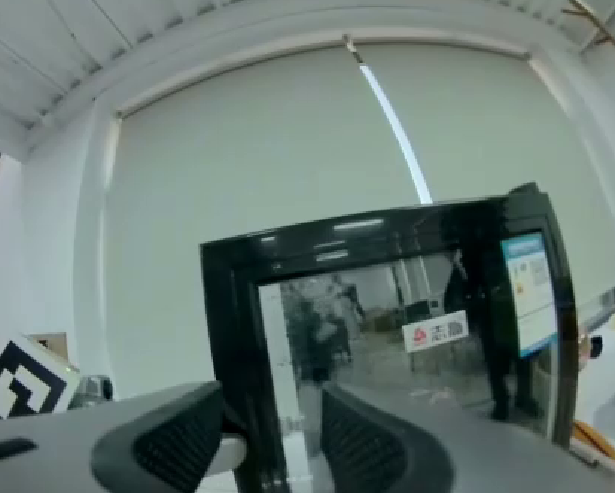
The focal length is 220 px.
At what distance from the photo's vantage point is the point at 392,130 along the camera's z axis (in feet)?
3.65

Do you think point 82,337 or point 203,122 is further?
point 203,122

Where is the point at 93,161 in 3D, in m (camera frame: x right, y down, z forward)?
(-1.332, -0.591, 1.020)

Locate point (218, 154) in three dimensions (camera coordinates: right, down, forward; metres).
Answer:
(-0.467, -0.509, 1.117)

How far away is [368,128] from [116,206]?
151.2 cm

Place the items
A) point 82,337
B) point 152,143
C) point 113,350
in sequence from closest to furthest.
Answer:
point 82,337 < point 113,350 < point 152,143

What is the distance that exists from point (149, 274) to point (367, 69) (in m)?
1.75

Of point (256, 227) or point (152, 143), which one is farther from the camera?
point (152, 143)

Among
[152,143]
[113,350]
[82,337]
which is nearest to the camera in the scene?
[82,337]

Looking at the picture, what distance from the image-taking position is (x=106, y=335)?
2.921ft

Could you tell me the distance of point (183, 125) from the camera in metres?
1.19

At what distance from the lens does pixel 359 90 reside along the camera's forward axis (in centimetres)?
118.8

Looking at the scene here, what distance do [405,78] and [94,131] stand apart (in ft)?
6.67

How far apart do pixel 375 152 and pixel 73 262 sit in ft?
5.45

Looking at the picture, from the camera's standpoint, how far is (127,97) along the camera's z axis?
119.6cm

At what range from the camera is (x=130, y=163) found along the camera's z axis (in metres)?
1.15

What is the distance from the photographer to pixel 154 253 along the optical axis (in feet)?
3.27

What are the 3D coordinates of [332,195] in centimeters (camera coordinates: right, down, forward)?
(11.8, -23.2, 103.5)

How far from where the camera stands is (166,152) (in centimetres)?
114.7

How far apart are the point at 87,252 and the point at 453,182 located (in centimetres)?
196.7

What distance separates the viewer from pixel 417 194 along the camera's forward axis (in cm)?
102.5

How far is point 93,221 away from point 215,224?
2.669 feet

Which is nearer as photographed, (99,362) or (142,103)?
(99,362)
